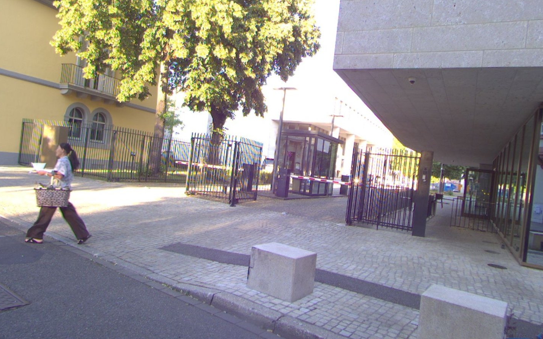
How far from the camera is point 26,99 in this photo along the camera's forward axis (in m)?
18.0

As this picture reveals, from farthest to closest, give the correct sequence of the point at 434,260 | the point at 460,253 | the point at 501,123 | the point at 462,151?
the point at 462,151 > the point at 501,123 > the point at 460,253 > the point at 434,260

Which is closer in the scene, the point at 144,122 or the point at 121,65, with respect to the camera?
the point at 121,65

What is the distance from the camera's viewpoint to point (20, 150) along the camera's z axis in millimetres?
17974

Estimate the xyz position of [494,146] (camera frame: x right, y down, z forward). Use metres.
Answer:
(8.34, -0.84, 13.74)

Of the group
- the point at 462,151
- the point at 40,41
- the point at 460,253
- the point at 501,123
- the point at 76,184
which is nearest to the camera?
the point at 76,184

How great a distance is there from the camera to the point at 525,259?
670 centimetres

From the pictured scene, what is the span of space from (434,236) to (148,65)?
45.3 feet

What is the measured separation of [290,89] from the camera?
16530 mm

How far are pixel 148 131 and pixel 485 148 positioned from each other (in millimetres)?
19730

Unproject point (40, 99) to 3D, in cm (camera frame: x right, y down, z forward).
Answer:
(-1122, -329, 1856)

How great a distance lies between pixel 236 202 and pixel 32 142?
1215 centimetres

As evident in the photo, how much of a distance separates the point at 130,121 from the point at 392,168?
18.5 meters

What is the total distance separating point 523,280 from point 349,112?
188 feet

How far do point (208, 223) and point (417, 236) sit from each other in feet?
17.3

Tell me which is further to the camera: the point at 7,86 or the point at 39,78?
the point at 39,78

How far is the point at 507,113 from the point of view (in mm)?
7995

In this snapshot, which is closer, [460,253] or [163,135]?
[460,253]

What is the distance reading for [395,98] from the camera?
7.90 meters

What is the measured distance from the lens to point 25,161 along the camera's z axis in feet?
59.7

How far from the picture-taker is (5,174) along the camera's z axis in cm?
1405

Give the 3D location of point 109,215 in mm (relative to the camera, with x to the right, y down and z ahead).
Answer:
(-3645, 1000, 8559)

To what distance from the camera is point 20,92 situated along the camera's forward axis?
58.1ft
